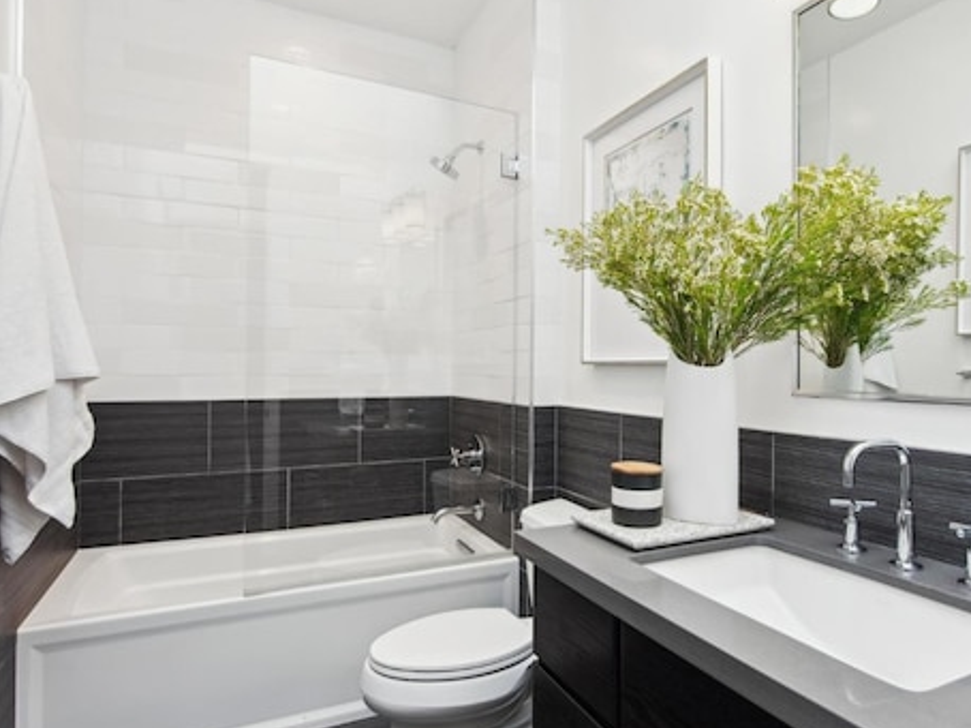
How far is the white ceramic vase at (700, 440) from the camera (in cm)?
125.5
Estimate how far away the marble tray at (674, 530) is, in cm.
121.1
